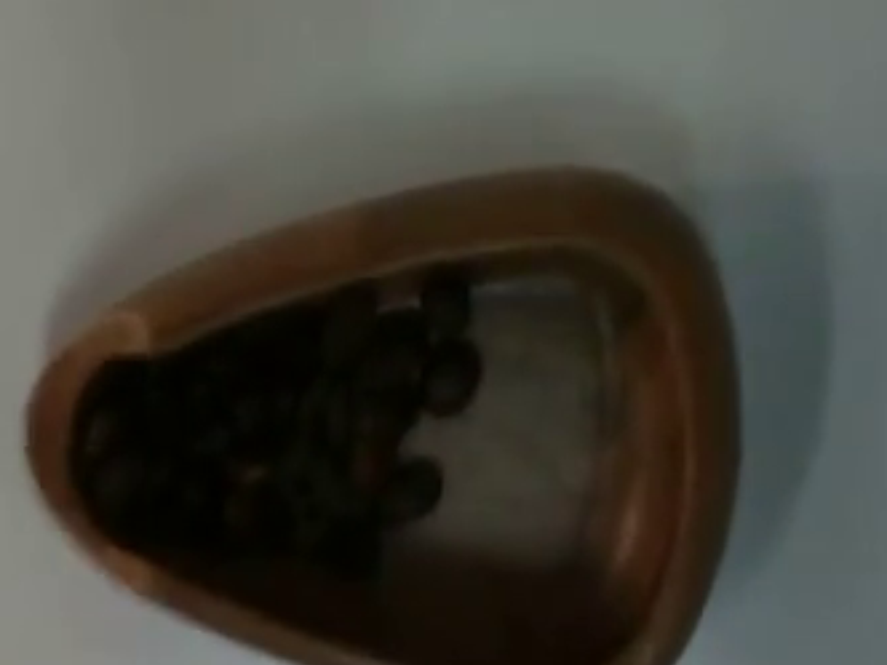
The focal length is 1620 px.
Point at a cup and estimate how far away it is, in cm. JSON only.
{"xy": [663, 444], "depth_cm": 22.0}
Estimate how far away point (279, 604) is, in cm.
22.5
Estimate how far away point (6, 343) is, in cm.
23.5
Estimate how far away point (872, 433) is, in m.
0.24
